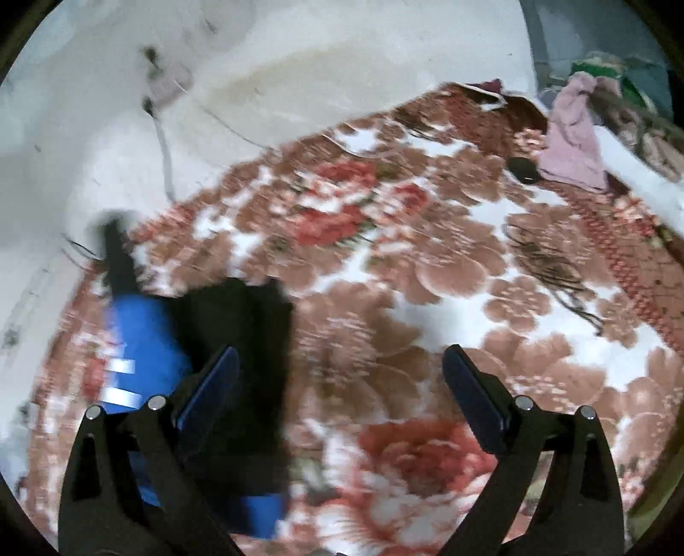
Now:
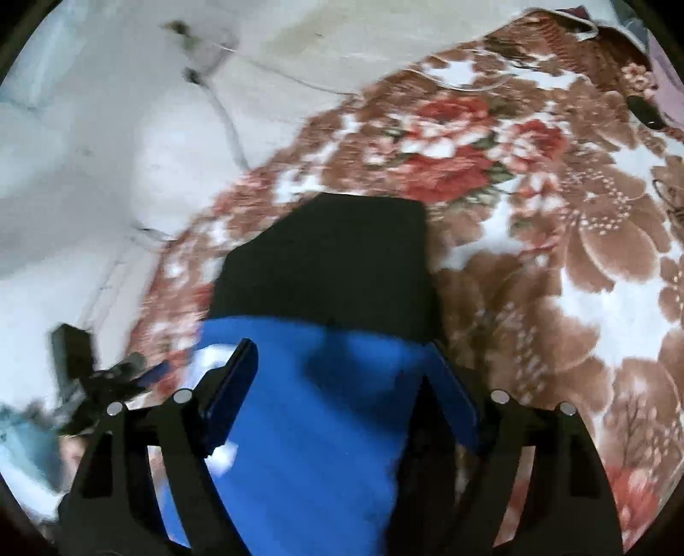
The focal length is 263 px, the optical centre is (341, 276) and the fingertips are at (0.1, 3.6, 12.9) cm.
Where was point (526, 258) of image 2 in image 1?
[372, 284]
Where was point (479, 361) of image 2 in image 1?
[324, 351]
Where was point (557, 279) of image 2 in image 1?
[391, 297]
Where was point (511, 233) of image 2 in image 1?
[364, 268]
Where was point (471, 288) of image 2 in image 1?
[328, 305]
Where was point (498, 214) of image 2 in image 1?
[358, 255]
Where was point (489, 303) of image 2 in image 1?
[340, 314]
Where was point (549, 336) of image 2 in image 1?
[380, 334]
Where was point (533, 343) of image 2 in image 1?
[367, 338]
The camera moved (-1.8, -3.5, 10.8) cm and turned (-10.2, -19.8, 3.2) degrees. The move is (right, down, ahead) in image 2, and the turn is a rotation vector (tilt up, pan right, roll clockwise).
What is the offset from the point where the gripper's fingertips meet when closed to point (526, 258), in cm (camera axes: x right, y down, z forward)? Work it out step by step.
In image 1: (372, 284)
Lens distortion: too large to triangulate
Depth by eye: about 19.3 cm
Right of the camera: about 16.5 cm
Down from the camera: about -1.6 cm
Offset = (right, down, depth) - fingertips = (16.5, -1.6, 19.3) - (0.1, 3.6, 12.9) = (16.4, -5.2, 6.4) cm
Between the fingers? no
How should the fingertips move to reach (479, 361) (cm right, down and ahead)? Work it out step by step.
In image 1: (324, 351)
Lens distortion: too large to triangulate
Depth by eye: about 16.9 cm
Right of the camera: about 10.2 cm
Down from the camera: about 6.3 cm
Offset = (right, down, depth) - fingertips = (10.2, 6.3, 16.9) - (0.1, 3.6, 12.9) = (10.1, 2.7, 4.0) cm
Between the fingers? no
